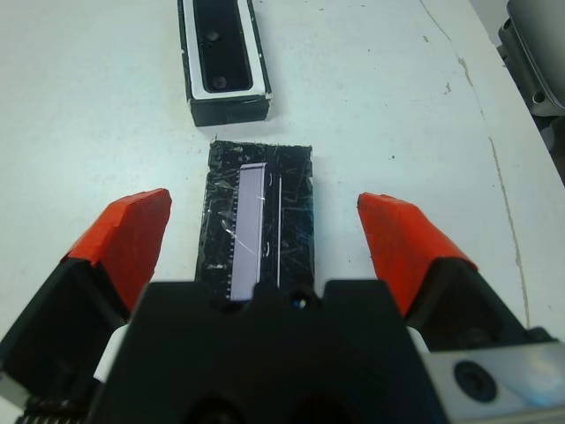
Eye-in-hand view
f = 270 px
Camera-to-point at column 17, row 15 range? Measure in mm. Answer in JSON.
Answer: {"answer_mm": 204}
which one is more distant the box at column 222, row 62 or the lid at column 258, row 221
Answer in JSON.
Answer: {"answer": "box"}
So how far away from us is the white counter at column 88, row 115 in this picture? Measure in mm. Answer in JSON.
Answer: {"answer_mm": 177}
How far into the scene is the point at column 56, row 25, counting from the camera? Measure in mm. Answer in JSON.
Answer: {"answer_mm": 202}
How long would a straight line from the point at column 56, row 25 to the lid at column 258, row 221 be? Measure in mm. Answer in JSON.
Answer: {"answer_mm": 235}
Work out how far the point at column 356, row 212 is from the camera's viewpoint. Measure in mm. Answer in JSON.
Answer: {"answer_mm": 163}
